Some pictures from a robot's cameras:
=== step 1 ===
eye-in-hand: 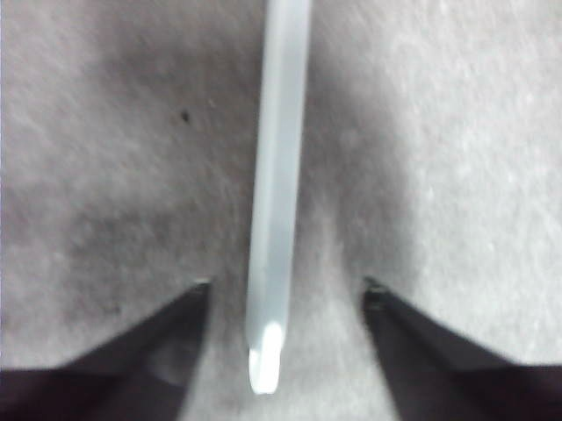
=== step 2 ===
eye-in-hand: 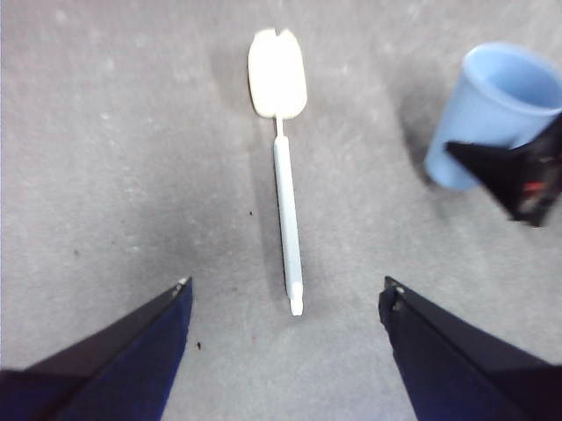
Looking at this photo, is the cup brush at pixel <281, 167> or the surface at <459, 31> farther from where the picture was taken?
surface at <459, 31>
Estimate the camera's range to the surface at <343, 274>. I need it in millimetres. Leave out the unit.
361
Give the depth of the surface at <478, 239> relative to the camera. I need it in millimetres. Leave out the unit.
404
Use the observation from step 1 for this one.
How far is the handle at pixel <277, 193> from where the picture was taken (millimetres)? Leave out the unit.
150
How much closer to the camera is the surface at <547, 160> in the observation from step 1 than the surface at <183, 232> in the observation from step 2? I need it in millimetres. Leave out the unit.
167
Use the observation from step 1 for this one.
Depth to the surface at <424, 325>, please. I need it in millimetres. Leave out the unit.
96
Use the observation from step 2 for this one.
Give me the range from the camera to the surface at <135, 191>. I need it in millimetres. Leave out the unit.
356
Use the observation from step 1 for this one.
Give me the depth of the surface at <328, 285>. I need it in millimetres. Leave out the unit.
154
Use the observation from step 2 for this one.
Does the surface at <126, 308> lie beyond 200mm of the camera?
yes
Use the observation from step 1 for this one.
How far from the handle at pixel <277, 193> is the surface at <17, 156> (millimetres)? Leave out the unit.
90
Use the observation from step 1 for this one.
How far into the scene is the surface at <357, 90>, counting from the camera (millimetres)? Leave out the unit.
165
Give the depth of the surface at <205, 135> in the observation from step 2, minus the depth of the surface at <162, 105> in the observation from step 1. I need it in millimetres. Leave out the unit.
248
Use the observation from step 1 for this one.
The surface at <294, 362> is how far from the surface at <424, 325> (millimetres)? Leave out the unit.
68
